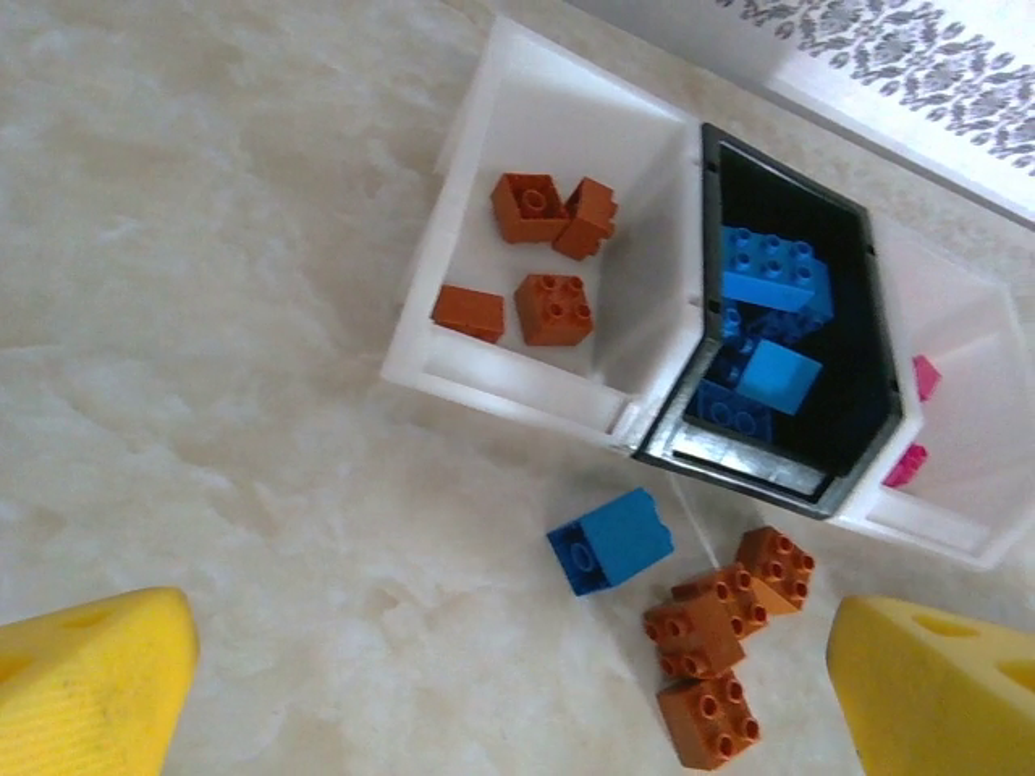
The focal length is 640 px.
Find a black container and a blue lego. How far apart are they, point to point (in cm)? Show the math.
Black container: pixel (760, 469), depth: about 31.2 cm
Blue lego: pixel (610, 539), depth: about 26.9 cm
Gap across the image: about 8.5 cm
Depth gap = 31.2 - 26.9 = 4.3 cm
Total distance = sqrt(gap across the image^2 + depth gap^2) = sqrt(8.5^2 + 4.3^2) = 9.5 cm
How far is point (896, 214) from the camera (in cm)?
55.1
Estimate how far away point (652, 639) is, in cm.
28.8
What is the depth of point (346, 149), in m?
0.335
